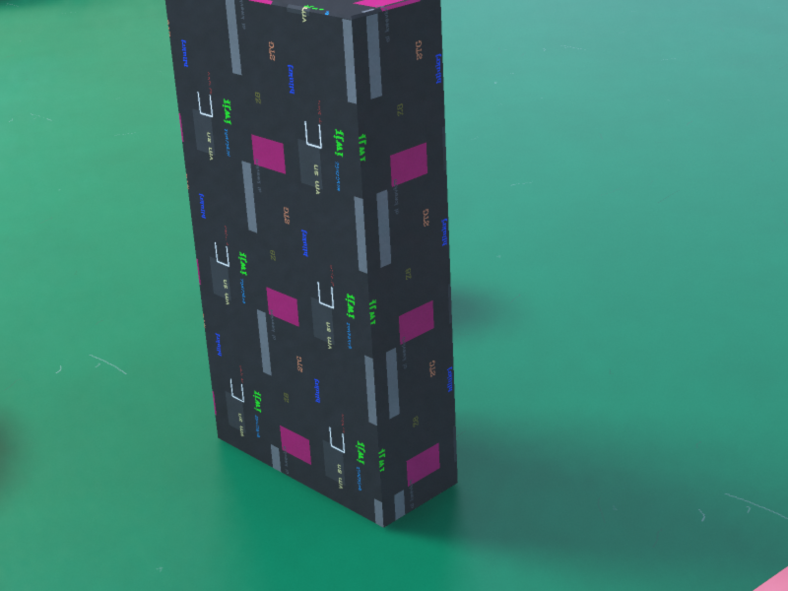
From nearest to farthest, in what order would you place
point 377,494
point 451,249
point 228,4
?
point 228,4
point 377,494
point 451,249

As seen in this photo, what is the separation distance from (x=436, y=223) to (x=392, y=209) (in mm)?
21

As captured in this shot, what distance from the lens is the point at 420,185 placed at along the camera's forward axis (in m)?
0.407

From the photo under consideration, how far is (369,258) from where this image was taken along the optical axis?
40.0cm

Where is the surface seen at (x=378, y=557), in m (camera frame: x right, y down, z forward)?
(-0.005, 0.083, 0.426)

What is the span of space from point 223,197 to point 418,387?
89 millimetres

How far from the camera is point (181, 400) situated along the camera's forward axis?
20.72 inches

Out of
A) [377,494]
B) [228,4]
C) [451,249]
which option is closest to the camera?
[228,4]

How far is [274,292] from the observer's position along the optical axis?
0.440 metres

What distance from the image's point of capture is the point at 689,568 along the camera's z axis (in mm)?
412

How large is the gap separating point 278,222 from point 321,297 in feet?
0.091

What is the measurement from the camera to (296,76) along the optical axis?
0.395 meters

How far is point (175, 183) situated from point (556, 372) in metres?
0.307

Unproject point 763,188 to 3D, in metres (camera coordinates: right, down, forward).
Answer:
(0.193, -0.056, 0.704)

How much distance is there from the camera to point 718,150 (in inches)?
30.04

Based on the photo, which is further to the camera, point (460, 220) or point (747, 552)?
point (460, 220)

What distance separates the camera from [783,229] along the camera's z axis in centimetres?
65.3

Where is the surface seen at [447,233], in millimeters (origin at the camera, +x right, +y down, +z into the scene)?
(17, -19, 423)

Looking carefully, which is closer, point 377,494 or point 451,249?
point 377,494

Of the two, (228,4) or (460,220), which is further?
(460,220)

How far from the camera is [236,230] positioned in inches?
17.46

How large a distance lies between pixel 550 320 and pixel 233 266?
173 millimetres

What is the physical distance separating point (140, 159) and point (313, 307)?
0.403m
